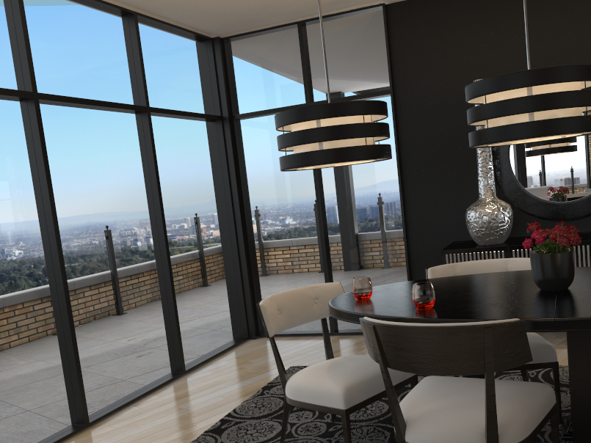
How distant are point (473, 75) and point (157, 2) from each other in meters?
2.45

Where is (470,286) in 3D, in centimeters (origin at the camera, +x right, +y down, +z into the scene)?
(84, 31, 309)

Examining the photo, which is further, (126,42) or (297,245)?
(297,245)

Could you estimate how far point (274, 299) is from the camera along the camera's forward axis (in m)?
3.26

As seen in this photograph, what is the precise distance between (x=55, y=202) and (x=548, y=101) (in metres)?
2.87

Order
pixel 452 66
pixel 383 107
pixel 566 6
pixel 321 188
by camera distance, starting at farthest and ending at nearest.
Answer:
pixel 321 188 > pixel 452 66 > pixel 566 6 > pixel 383 107

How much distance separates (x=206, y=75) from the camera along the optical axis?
5816 mm

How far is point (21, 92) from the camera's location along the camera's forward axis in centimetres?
378

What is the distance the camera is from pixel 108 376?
426 cm

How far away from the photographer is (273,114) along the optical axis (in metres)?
5.83

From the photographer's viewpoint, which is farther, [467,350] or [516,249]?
[516,249]

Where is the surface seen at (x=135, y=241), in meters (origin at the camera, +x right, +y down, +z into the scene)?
(-1.15, 0.15, 4.67)

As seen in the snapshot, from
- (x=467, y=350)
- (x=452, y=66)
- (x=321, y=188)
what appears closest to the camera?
(x=467, y=350)

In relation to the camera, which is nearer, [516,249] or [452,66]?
[516,249]

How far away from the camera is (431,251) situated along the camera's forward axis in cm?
541

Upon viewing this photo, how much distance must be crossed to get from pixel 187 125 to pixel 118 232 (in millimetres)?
1326

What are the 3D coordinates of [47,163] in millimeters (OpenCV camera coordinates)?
(-1469, -338, 3899)

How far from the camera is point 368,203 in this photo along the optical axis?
558 centimetres

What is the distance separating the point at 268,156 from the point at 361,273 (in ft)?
4.40

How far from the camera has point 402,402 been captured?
102 inches

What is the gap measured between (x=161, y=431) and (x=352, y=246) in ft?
8.26

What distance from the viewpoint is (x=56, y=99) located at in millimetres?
4023

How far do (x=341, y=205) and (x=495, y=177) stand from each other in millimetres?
1310
